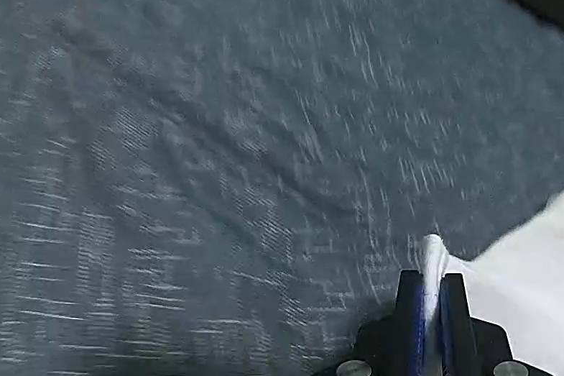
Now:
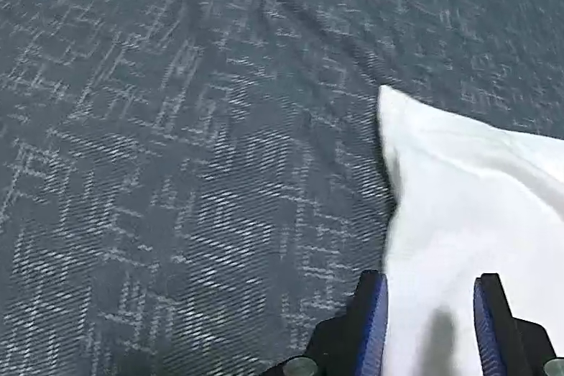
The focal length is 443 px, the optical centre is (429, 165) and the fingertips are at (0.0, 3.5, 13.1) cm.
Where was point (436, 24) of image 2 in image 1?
[360, 86]
